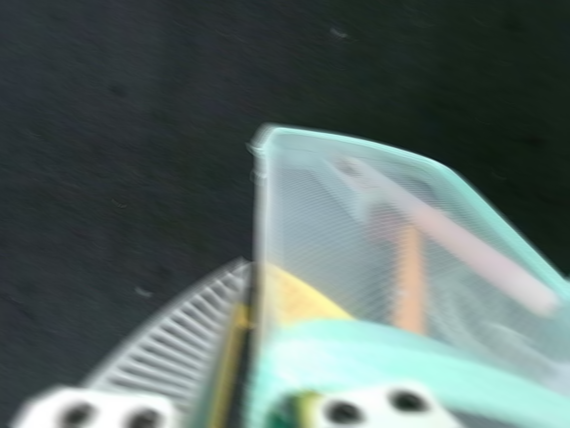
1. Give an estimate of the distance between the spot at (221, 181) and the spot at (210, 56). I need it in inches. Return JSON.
{"estimate_in": 2.3}
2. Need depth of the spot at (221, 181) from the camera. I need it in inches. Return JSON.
{"estimate_in": 7.9}
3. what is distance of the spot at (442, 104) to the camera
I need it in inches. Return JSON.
{"estimate_in": 7.6}
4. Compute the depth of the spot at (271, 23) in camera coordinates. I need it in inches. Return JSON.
{"estimate_in": 7.5}
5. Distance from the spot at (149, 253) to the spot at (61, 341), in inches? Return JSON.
{"estimate_in": 2.7}
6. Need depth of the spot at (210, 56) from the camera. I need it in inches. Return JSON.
{"estimate_in": 7.6}
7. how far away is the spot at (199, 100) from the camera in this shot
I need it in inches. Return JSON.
{"estimate_in": 7.7}
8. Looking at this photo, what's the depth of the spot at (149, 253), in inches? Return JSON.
{"estimate_in": 8.1}
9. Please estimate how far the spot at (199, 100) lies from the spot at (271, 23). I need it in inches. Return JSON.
{"estimate_in": 1.9}
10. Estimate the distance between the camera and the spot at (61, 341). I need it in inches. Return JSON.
{"estimate_in": 8.4}
